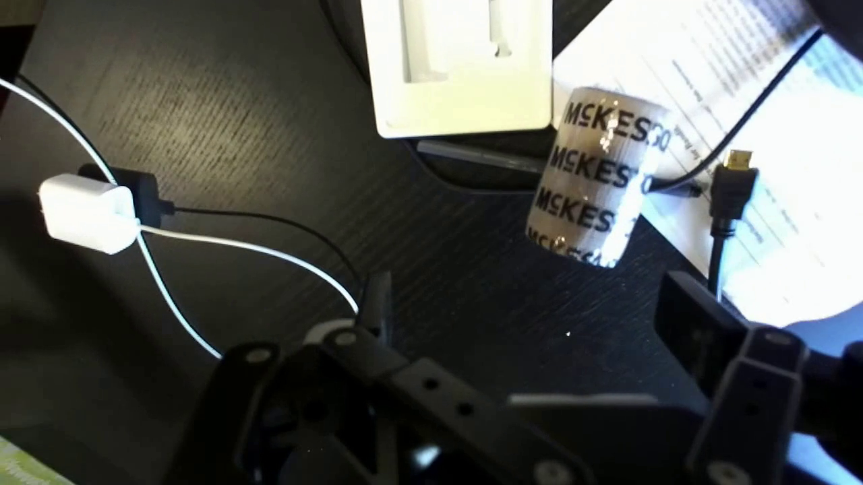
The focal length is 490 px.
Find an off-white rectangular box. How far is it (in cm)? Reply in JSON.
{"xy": [466, 112], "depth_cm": 25.5}
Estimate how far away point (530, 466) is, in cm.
7.1
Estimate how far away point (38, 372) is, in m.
0.43
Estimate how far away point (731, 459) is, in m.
0.07
